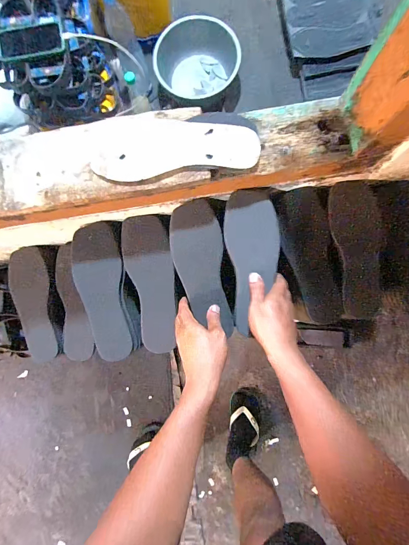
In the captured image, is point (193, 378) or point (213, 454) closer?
point (193, 378)

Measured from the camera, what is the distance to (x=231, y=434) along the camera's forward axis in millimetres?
1009

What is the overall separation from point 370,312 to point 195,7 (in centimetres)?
143.8

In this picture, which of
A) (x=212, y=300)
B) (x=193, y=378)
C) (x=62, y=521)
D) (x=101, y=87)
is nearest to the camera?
(x=193, y=378)

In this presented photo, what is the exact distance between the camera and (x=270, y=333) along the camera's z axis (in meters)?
0.422

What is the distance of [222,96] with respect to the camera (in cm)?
111.9

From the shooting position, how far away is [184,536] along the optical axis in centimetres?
102.3

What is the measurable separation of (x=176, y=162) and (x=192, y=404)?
0.347m

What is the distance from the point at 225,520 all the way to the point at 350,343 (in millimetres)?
753

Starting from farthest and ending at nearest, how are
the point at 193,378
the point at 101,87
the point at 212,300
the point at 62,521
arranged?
the point at 62,521
the point at 101,87
the point at 212,300
the point at 193,378

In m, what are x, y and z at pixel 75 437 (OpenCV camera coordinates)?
(-0.457, 0.586, 1.047)

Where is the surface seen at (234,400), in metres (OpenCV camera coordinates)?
(0.111, 0.466, 1.073)

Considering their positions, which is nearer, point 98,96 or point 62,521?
point 98,96

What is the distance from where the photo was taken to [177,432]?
0.377 meters

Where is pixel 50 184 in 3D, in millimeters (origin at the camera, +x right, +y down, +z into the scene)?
(-237, -135, 453)

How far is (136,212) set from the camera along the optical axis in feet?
1.762

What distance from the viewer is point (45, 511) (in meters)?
1.025

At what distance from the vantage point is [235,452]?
0.996 m

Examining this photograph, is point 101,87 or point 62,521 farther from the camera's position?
point 62,521

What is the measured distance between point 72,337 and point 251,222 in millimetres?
850

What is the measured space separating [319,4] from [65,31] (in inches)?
32.57

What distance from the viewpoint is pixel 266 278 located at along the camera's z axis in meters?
0.499

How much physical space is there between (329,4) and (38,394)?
66.09 inches
